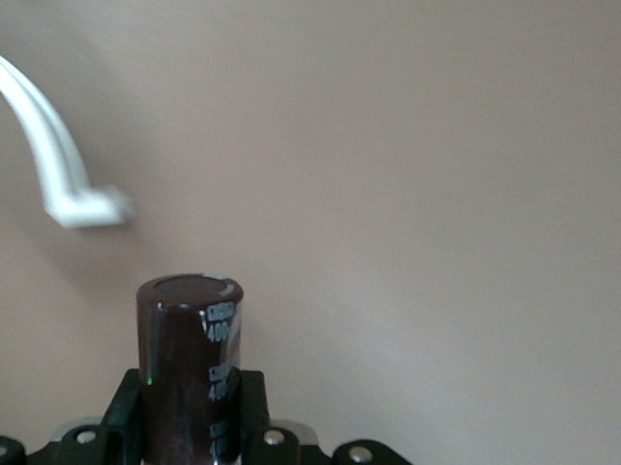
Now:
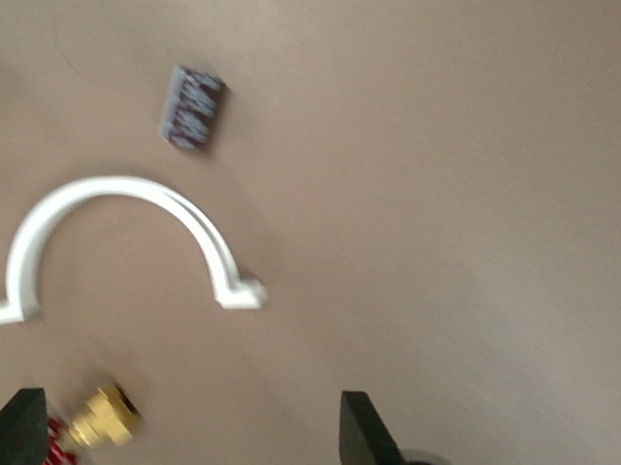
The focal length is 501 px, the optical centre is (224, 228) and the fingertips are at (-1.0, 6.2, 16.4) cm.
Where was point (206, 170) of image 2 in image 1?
[29, 5]
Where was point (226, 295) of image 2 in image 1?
[65, 206]
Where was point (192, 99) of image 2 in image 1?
out of view
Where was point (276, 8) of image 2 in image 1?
out of view
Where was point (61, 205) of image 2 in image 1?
out of view
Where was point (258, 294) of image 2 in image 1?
[118, 206]
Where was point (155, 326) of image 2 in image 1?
out of view
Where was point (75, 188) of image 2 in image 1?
out of view
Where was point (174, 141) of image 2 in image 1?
out of view
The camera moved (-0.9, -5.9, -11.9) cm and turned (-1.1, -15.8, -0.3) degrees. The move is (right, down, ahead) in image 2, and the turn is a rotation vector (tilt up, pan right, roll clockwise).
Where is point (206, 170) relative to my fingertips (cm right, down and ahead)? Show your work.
Same point in image 1: (29, 5)
Lens distortion: small
Without the rotation = (29, 5) rotated by (1.1, 15.8, 0.3) degrees = (176, 7)
Shift in y = 7 - 170 = -163 px
Pixels from centre = 7 - 228 = -221 px
Depth = (focal length * move down - pixels from centre * move ahead) / shift = (501 * (-5.9) - (-221) * (-11.9)) / (-163) = (-2955.9 - 2629.9) / (-163) = -5585.8 / (-163) = 34.3 cm
Right of the camera = (x - centre x) * depth / focal length = (206 - 224) * 34.3 / 501 = -1.2 cm
Down from the camera = (y - centre y) * depth / focal length = (170 - 228) * 34.3 / 501 = -4.0 cm
Offset = (right, down, depth) - fingertips = (-1.2, -4.0, 34.3) - (-1.0, 6.2, 16.4) = (-0.2, -10.2, 17.9) cm
Between the fingers? no
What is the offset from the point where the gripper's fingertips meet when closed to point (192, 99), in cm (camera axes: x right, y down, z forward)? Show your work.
Same point in image 1: out of view, so can't triangulate
Depth by eye ~ 30.5 cm
Right of the camera = (x - centre x) * depth / focal length = (192 - 224) * 30.5 / 501 = -1.9 cm
Down from the camera = (y - centre y) * depth / focal length = (99 - 228) * 30.5 / 501 = -7.9 cm
Offset = (right, down, depth) - fingertips = (-1.9, -7.9, 30.5) - (-1.0, 6.2, 16.4) = (-0.9, -14.1, 14.1) cm
Between the fingers? no
